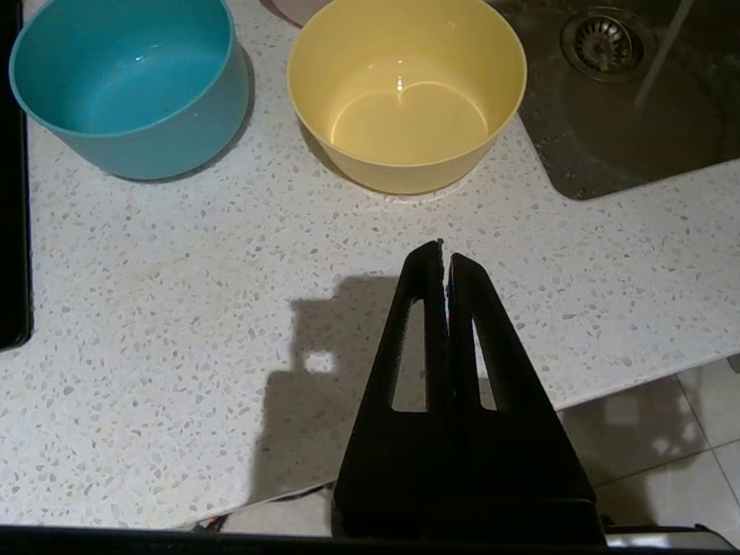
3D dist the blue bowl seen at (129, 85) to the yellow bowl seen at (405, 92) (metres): 0.174
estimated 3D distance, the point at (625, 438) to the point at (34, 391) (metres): 0.954
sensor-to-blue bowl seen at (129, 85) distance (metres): 0.322
